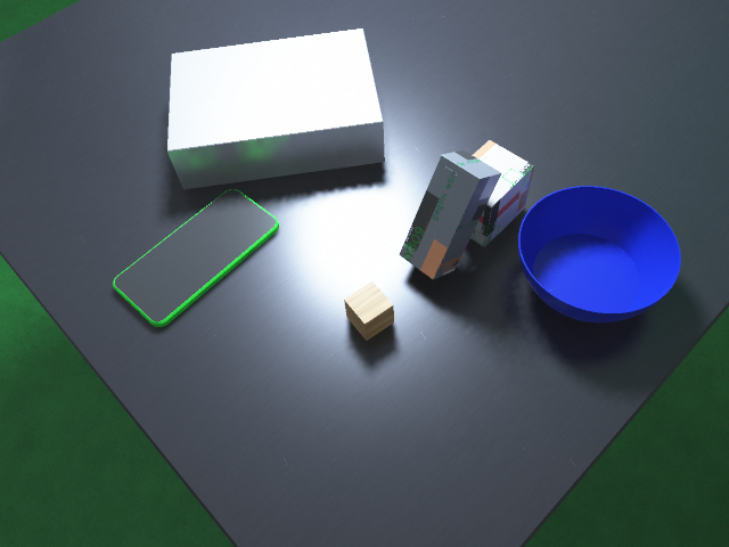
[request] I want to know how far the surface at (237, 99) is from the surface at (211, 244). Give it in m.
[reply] 0.153
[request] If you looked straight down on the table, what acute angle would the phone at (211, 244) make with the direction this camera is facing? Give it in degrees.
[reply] 47
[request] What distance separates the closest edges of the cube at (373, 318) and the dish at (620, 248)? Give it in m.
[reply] 0.113
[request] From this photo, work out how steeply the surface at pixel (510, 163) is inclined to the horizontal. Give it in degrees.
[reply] 0
